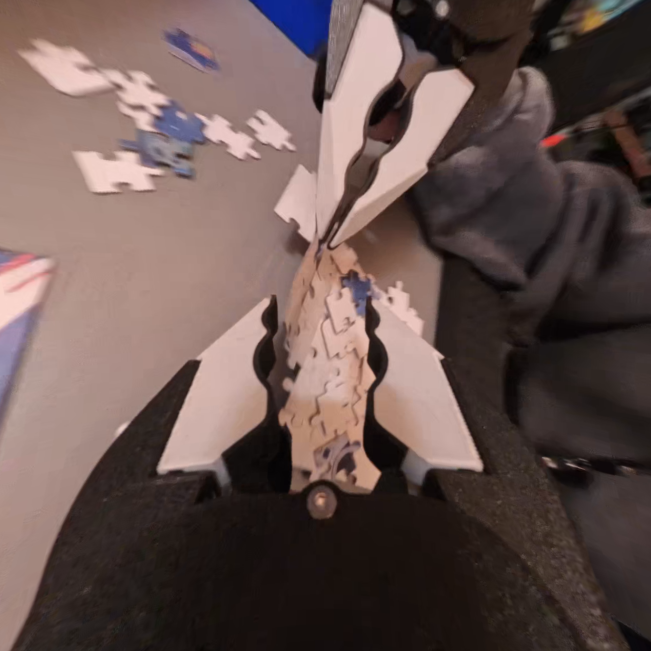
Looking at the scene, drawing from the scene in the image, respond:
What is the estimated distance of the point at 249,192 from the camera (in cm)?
21.7

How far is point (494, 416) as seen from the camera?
0.073 meters

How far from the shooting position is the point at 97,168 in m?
0.166

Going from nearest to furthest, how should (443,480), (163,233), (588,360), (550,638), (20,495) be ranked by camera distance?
(550,638) → (443,480) → (20,495) → (163,233) → (588,360)

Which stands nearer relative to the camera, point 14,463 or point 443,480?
point 443,480

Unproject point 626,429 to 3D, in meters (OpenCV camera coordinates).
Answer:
(0.303, 0.105, 0.275)

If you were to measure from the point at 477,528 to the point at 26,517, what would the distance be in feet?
0.571

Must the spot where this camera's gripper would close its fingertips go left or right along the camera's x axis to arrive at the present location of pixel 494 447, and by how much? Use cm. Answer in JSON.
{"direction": "right", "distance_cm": 4.1}

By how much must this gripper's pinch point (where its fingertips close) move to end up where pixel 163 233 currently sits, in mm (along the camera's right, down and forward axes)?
(-105, -45, 24)

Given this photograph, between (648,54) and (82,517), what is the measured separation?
4.404 ft

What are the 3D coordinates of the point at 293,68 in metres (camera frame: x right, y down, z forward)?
(-0.033, -0.266, 0.283)

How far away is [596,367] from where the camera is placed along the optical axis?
1.003 feet

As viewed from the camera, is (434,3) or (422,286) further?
(422,286)

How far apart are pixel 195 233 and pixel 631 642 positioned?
47.7 cm

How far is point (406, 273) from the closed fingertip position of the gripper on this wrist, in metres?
0.169

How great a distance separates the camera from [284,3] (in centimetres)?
27.1

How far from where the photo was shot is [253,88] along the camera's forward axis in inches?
9.81

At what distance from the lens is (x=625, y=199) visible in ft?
0.931

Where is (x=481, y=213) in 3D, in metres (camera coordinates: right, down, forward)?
(0.172, -0.124, 0.302)

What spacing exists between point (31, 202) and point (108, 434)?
0.426ft

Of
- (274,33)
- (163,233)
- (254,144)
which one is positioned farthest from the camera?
(274,33)

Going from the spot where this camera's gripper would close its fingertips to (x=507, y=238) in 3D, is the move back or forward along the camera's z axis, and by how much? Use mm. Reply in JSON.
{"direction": "forward", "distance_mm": 157}

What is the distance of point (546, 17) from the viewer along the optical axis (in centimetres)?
287.3

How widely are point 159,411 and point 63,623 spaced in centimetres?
4.0

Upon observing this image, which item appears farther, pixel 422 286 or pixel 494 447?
pixel 422 286

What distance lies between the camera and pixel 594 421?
29.7cm
